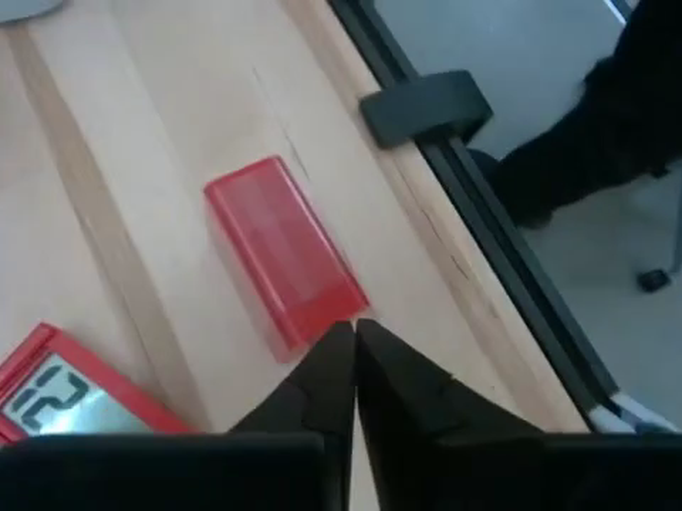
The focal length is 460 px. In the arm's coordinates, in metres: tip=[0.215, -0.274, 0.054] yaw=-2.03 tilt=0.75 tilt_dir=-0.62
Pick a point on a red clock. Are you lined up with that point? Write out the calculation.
Red clock: at (68, 405)
Going straight down, the gripper lands at: (318, 379)
Error right in the image ≈ -0.080 m
Error up in the image ≈ -0.012 m
Image right, in the arm's axes = (cos(yaw), sin(yaw)) = (cos(-2.03), sin(-2.03)) = (-0.443, -0.896)
Image up, in the arm's axes = (-sin(yaw), cos(yaw)) = (0.896, -0.443)
Move = error right × image right + error up × image up = -0.080 × (-0.443, -0.896) + (-0.012) × (0.896, -0.443) = (0.025, 0.077) m
Target = tip + move = (0.215, -0.274) + (0.025, 0.077) = (0.240, -0.197) m
Length of the move = √(0.025² + 0.077²) = 0.081 m
Lined up (within 0.02 m)? 0.081 ≥ 0.02, so no
